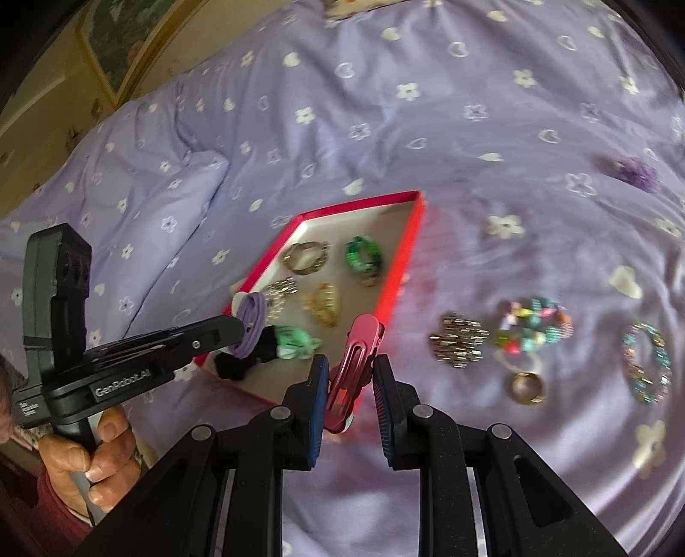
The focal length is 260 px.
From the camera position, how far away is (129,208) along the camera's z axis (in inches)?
22.86

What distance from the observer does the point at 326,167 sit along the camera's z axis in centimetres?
49.3

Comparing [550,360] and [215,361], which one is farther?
[215,361]

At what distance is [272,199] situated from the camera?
0.534 meters

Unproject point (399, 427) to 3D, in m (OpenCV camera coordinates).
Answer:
(0.015, 0.040, 0.070)

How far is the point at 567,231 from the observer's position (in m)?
0.194

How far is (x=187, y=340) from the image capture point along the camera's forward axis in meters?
0.135

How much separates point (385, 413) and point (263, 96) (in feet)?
2.304

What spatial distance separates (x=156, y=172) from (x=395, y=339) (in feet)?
3.175

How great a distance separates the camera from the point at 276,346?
0.801 ft

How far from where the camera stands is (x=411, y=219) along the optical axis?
0.269 meters

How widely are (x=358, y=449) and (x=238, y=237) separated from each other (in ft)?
1.523

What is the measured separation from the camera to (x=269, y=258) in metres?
0.370

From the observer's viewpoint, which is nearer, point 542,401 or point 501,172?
point 542,401

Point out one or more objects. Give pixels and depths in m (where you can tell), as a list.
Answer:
- multicoloured bead bracelet (533, 328)
- gold ring (529, 388)
- teal bead bracelet (647, 369)
- pillow (129, 206): 0.581 m
- red-rimmed tray (411, 232): 0.268 m
- purple scrunchie (636, 172)

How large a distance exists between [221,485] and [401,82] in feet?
1.971

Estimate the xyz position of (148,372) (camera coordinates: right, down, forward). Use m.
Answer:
(-0.099, 0.038, 0.098)

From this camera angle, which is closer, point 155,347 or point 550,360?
point 155,347
